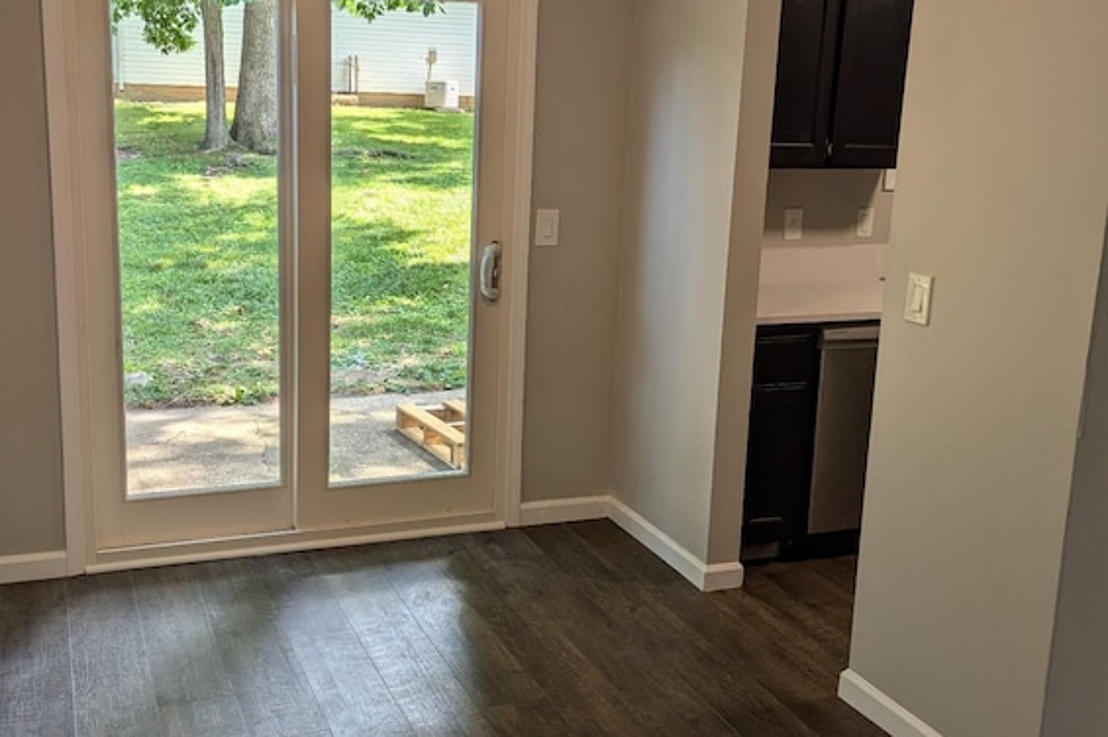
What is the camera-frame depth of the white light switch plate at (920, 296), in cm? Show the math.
Edges: (921, 274), (916, 326)
Actual span across the view ~ 13.3 cm
Span in pixels = sqrt((921 - 916)**2 + (326 - 274)**2) = 52 px
Focal length ~ 1150 px
Distance from the camera = focal length * actual span / span in pixels = 1150 * 13.3 / 52 = 294.1 cm
